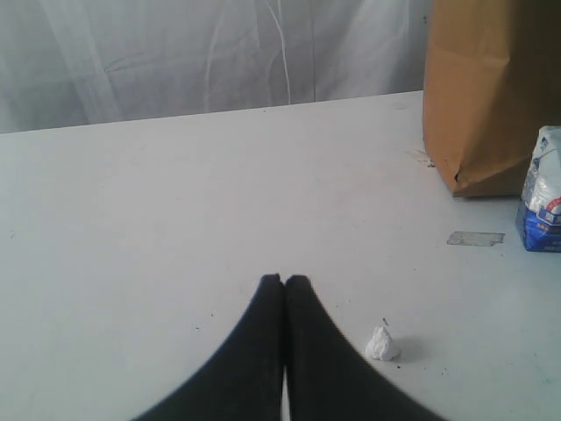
Determine whether the table at <176, 194> is positioned farther from the camera than the spot at pixel <188, 33>. (Y/N)
Answer:
N
Determine whether the spot at pixel <116, 37> is positioned farther from the camera than the spot at pixel <95, 276>. (Y/N)
Answer:
Y
Determine whether the spot at pixel <106, 166> is positioned farther from the camera than the spot at pixel <500, 305>. (Y/N)
Answer:
Y
Determine whether the spot at pixel <389, 403> is positioned farther from the camera than the spot at pixel <545, 290>. (Y/N)
Answer:
N
